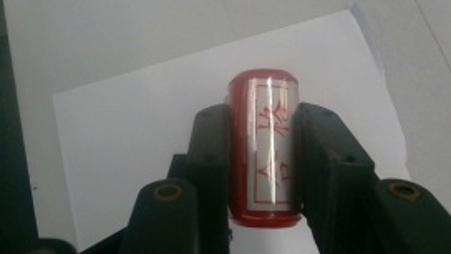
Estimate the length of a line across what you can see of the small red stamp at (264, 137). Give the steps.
True size ≈ 4.2 cm
Edges: (264, 68), (264, 226)
Apparent size = 226 - 68 = 158 px
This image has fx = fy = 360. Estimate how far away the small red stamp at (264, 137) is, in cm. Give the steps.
Depth = focal length · true size / apparent size = 360 · 4.2 / 158 = 9.6 cm
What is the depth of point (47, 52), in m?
0.173
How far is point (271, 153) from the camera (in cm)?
9.5
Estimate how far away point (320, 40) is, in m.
0.173
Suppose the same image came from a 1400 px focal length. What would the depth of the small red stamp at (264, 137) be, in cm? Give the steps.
Depth = focal length · true size / apparent size = 1400 · 4.2 / 158 = 37.2 cm
